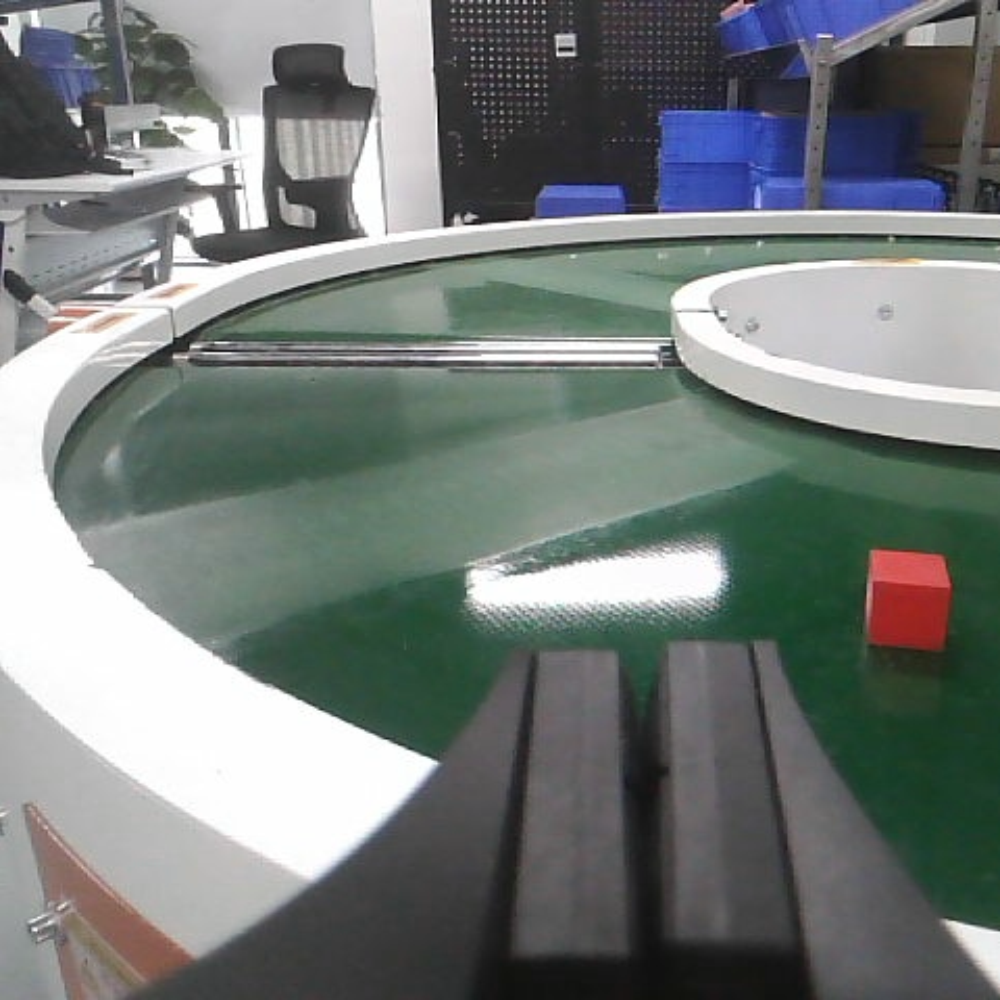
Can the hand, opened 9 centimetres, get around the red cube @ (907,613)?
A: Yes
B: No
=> A
